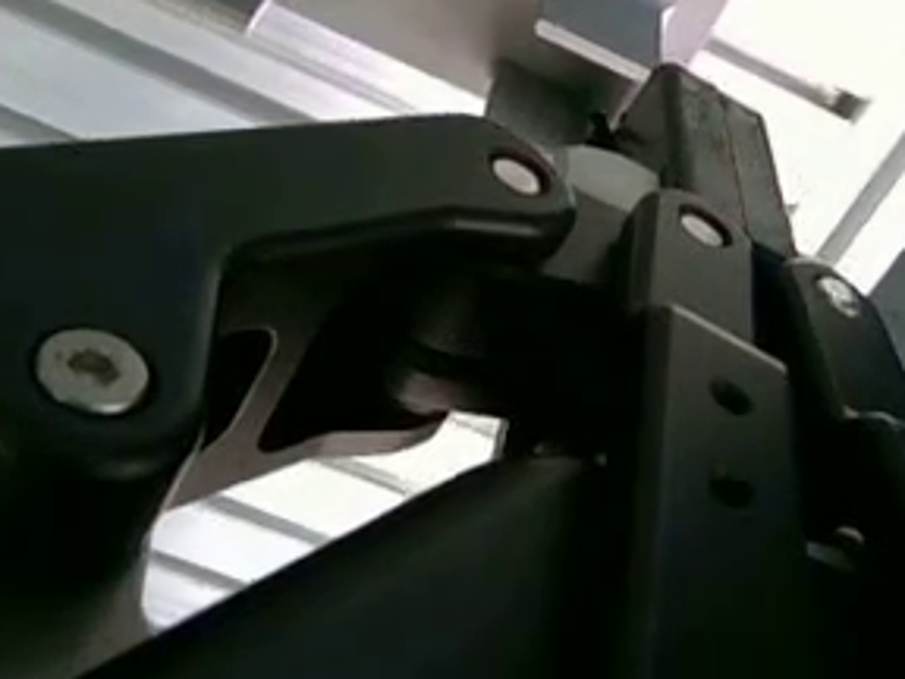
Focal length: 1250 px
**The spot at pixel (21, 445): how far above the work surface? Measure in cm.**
26.9 cm

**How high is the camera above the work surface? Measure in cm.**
31.7 cm

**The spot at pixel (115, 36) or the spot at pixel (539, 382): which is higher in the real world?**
The spot at pixel (539, 382)

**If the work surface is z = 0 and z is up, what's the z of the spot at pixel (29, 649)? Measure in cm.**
27.4 cm

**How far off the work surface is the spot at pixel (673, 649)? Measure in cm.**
27.3 cm

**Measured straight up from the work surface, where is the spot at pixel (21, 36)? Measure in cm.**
0.0 cm

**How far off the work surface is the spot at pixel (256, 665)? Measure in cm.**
27.7 cm

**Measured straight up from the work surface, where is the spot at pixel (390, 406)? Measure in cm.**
23.4 cm

